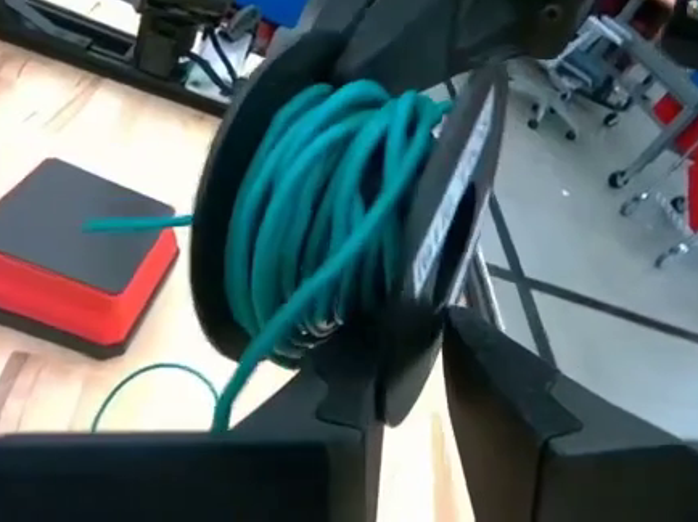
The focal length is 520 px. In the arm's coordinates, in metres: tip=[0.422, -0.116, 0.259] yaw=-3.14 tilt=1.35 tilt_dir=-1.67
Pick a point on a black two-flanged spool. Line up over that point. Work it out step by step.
Black two-flanged spool: pixel (455, 177)
Going straight down, the gripper lands at: (417, 325)
Offset right in the picture ≈ -0.012 m (as if seen from straight overhead; perspective puts the point's pixel right of the landing spot)
Offset up in the picture ≈ -0.002 m
Picture right, in the arm's axes = (cos(yaw), sin(yaw)) = (cos(-3.14), sin(-3.14)) = (-1.000, -0.002)
Picture up, in the arm's axes = (-sin(yaw), cos(yaw)) = (0.002, -1.000)
Move = offset right * picture right + offset up * picture up = -0.012 * (-1.000, -0.002) + (-0.002) * (0.002, -1.000) = (0.012, 0.002) m
Goal = tip + move = (0.422, -0.116) + (0.012, 0.002) = (0.434, -0.114) m
Length of the move = sqrt(0.012^2 + 0.002^2) = 0.012 m
Already lined up (within 0.02 m)? 0.012 < 0.02, so yes
